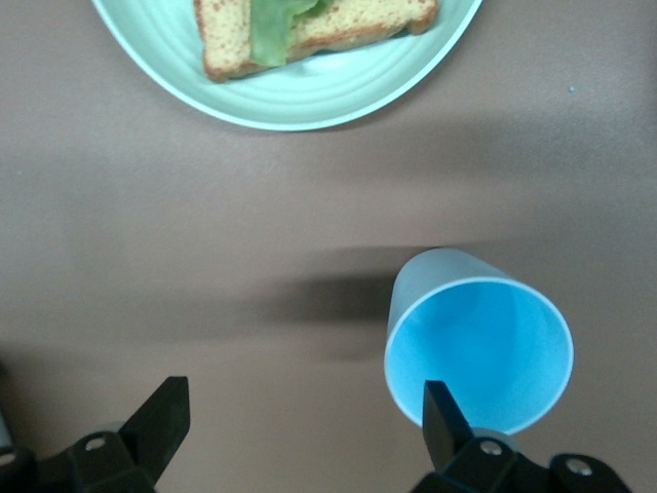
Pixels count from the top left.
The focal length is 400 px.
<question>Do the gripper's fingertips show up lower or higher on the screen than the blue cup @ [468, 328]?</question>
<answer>lower</answer>
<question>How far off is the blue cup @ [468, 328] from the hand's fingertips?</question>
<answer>11.8 centimetres</answer>
